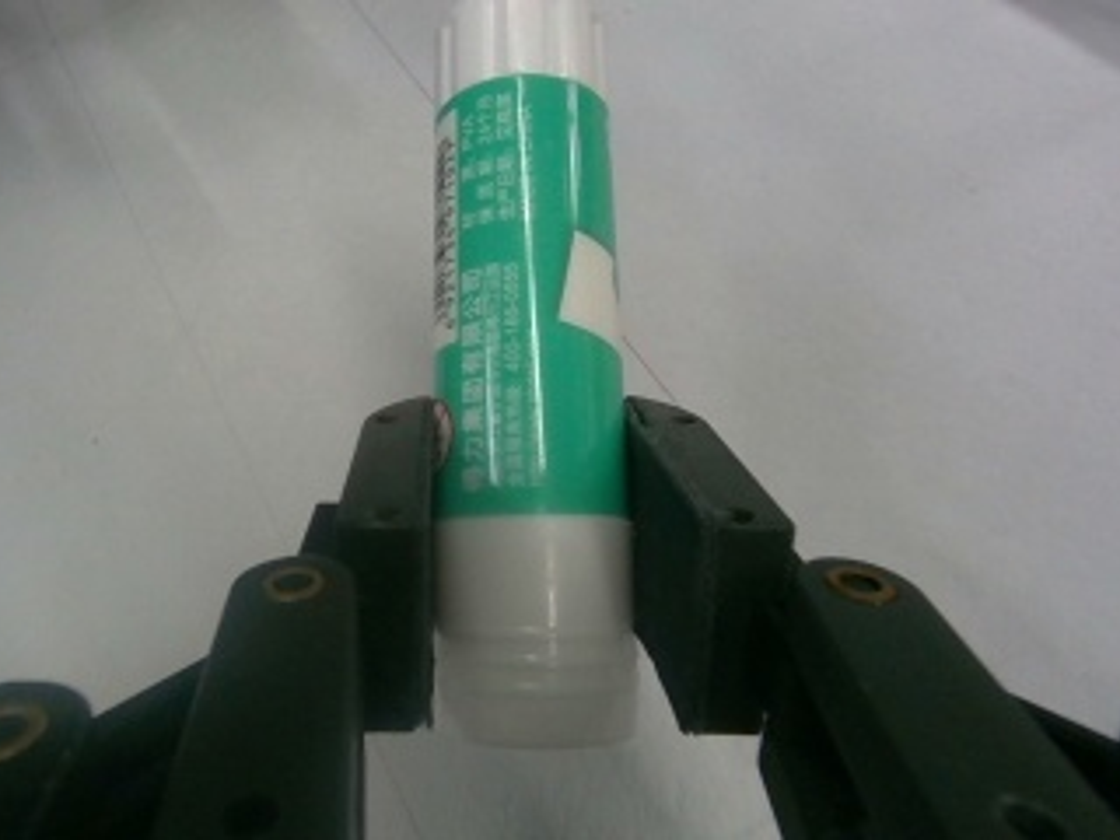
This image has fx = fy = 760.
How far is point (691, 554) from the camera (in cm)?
7.6
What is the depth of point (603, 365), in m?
0.093
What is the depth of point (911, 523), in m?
0.151
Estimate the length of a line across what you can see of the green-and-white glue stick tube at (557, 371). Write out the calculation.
True size: about 2.2 cm
Edge pixels: (439, 373), (621, 371)
Apparent size = sqrt((621 - 439)^2 + (373 - 371)^2) = 182 px
